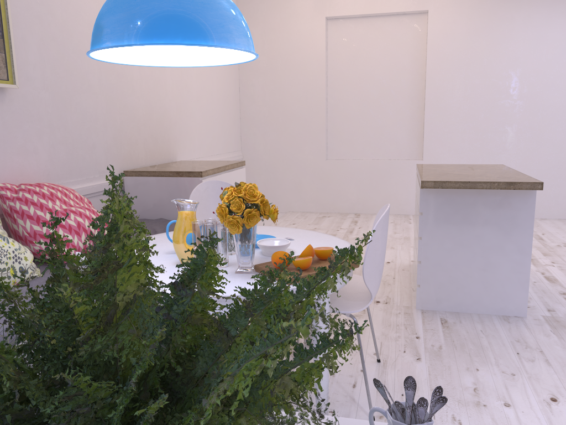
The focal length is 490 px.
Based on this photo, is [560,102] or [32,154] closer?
[32,154]

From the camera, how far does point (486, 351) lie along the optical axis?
2.55 m

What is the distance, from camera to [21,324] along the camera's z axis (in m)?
0.48

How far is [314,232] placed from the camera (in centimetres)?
254

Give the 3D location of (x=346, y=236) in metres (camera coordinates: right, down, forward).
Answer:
(0.67, 0.25, 5.17)

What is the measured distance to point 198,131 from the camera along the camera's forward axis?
5.27m

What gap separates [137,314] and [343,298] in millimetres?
1798

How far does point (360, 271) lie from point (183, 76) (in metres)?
2.61

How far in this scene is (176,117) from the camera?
4.74 m

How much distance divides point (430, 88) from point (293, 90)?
1715 millimetres

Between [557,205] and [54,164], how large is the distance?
549 centimetres

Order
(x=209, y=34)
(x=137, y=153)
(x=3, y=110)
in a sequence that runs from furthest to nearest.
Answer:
(x=137, y=153) → (x=3, y=110) → (x=209, y=34)

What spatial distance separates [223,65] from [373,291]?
1.10 meters

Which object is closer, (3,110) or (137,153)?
(3,110)

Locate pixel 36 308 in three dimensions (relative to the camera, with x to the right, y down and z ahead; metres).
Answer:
(-0.21, 0.08, 0.43)

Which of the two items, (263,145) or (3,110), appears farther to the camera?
(263,145)

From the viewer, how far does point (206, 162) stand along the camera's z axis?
449 centimetres

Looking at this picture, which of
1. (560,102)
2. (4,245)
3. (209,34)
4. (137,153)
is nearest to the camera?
(209,34)

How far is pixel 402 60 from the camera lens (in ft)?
20.1

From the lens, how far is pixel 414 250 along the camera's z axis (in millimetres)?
3883

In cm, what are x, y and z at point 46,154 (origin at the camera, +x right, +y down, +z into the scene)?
(-146, -36, 303)

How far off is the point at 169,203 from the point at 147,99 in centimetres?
105

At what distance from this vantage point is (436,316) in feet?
9.90
